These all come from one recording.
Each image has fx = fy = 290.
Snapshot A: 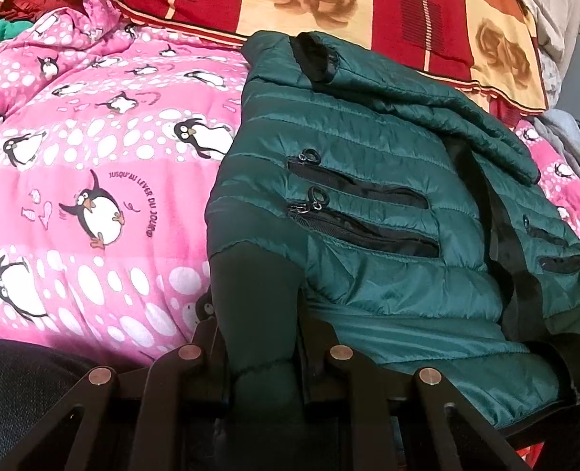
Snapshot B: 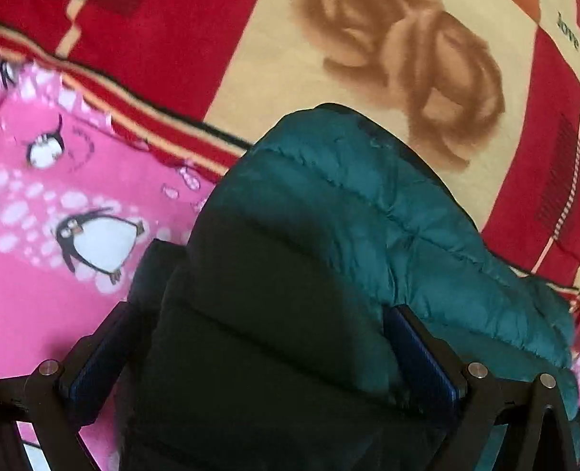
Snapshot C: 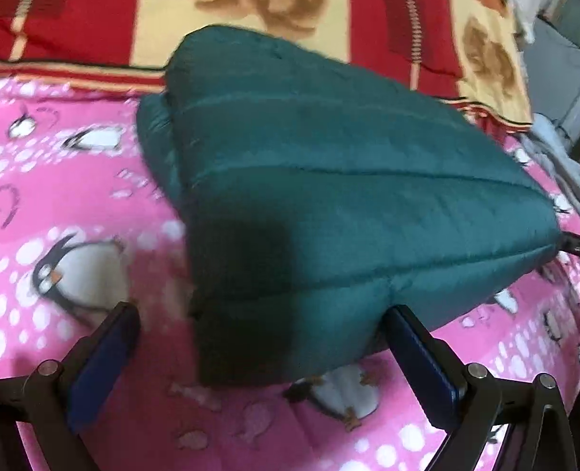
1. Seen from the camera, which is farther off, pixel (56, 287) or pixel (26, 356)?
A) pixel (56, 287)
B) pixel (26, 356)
A) pixel (56, 287)
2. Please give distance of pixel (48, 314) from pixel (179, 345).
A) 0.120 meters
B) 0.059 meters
B) 0.059 meters
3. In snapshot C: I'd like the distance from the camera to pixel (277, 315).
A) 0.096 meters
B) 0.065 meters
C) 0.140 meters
A) 0.096 meters
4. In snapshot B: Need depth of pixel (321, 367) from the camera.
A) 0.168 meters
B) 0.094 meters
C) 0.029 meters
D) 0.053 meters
B) 0.094 meters
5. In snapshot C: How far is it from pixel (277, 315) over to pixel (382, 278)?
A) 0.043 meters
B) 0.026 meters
A) 0.043 meters
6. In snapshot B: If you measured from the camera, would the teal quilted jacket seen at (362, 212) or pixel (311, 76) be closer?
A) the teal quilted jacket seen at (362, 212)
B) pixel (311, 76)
A) the teal quilted jacket seen at (362, 212)
